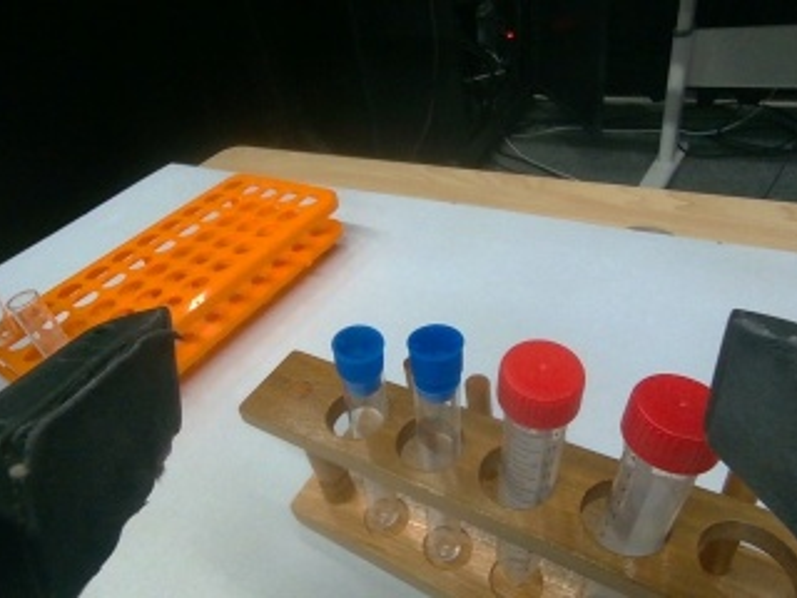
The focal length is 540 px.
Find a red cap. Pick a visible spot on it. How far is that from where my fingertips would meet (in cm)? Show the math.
Where the fingertips would meet: pixel (428, 330), depth ≈ 11.2 cm
Red cap: pixel (663, 422), depth ≈ 11.4 cm
Forward = object depth - fingertip depth = 11.4 - 11.2 = 0.2 cm
Right of the fingertips ≈ 5.0 cm
Down from the fingertips ≈ 2.0 cm
Straight-line distance = √(forward² + right² + down²) = √(0.2² + 5.0² + 2.0²) = 5.4 cm
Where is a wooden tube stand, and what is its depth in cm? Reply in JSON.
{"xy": [292, 404], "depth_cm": 20.1}
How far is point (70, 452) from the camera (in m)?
0.06
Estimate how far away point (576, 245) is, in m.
0.39
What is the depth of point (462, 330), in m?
0.34
